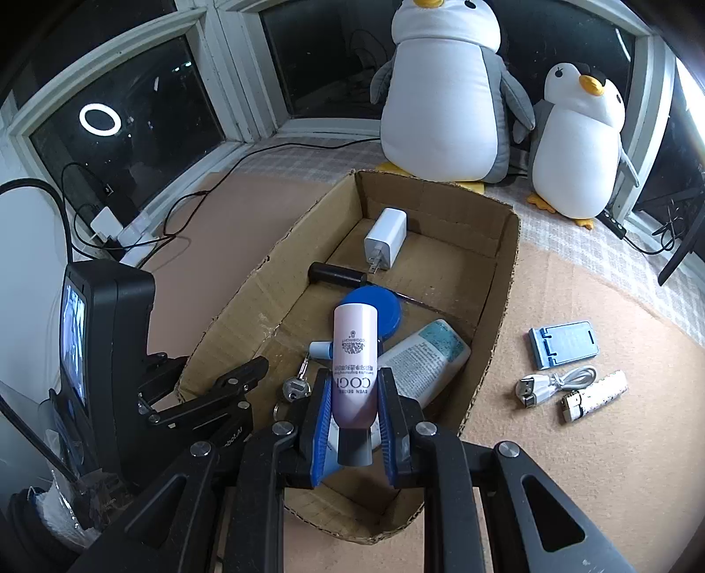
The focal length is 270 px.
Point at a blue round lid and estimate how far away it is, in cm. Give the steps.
Position in the image: (388, 309)
Edge pixels: (357, 288), (397, 328)
Size in pixels = √((397 - 357)² + (328 - 288)²) = 57 px
Real size ≈ 4.8 cm
Distance = focal length × real size / size in pixels = 270 × 4.8 / 57 = 22.7 cm
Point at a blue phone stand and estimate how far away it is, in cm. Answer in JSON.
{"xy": [564, 344], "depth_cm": 18.5}
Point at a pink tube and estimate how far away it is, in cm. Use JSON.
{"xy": [355, 357], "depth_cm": 11.0}
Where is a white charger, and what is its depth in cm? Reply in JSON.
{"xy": [386, 238], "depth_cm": 22.0}
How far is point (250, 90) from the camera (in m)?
0.401
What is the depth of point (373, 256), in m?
0.238
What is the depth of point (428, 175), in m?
0.307
